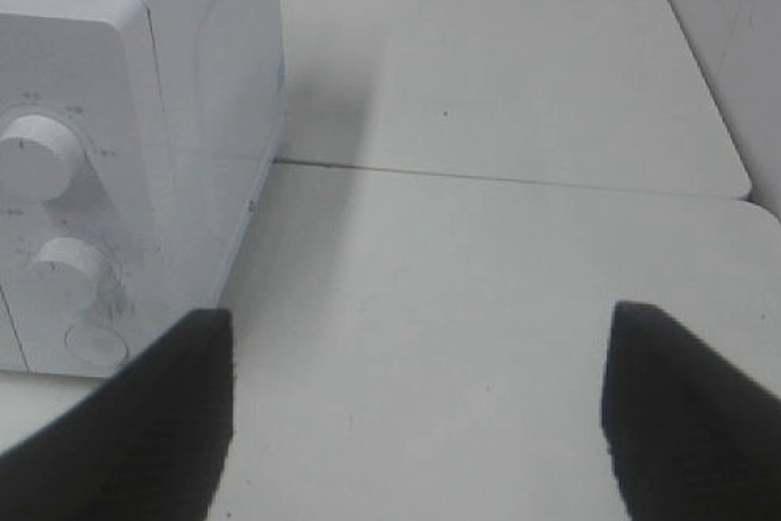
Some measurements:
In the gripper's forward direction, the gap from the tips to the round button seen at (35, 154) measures 23.2 cm.
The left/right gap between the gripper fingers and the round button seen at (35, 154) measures 16.4 cm to the left.
